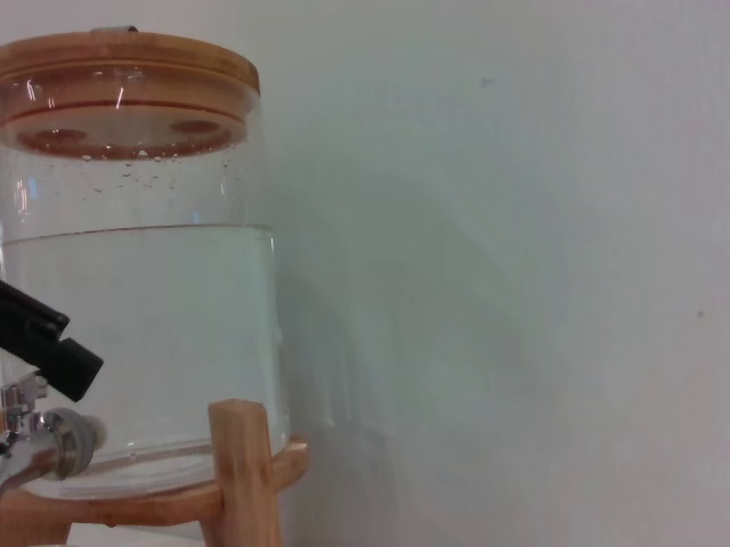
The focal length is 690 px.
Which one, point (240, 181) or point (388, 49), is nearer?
point (240, 181)

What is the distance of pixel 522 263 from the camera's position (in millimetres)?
425

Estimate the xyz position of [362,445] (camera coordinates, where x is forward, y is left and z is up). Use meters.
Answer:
(0.488, 0.008, -0.119)

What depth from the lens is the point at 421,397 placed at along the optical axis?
46.3cm

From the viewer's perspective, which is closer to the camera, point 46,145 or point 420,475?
point 46,145

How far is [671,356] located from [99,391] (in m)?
0.30

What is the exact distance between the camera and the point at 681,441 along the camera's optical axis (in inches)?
15.28

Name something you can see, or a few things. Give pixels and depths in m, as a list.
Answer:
- chrome faucet [51,442]: 0.321 m
- jug [149,331]: 0.347 m
- wooden lid [127,86]: 0.336 m

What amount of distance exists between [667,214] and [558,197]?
0.199ft

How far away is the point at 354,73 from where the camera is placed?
0.47 metres

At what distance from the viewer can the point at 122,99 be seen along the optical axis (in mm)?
338

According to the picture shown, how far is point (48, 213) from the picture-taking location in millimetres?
343

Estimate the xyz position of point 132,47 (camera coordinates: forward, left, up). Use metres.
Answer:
(0.328, 0.113, 0.108)

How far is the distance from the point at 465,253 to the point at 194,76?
0.639 feet

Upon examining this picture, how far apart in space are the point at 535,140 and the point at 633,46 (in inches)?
2.85

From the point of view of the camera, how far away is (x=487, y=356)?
43.9 cm

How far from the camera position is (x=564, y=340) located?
0.41 m

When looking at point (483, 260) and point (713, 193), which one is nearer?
point (713, 193)
